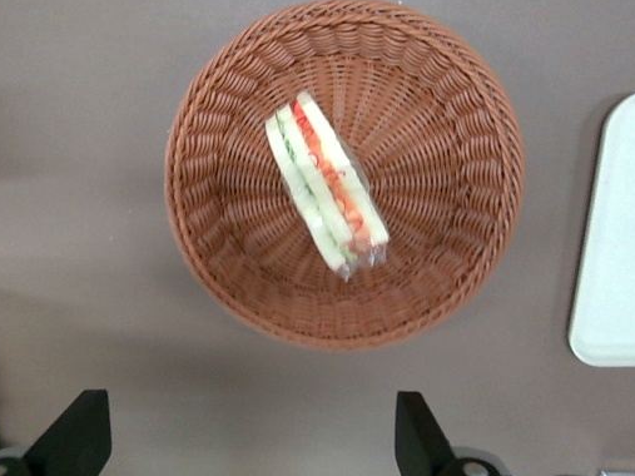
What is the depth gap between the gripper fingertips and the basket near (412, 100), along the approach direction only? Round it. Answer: 27 cm
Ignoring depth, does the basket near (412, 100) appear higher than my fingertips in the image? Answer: yes
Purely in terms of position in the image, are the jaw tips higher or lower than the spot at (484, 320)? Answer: lower
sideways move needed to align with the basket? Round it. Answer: right: 12 cm
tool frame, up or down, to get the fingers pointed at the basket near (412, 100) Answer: up
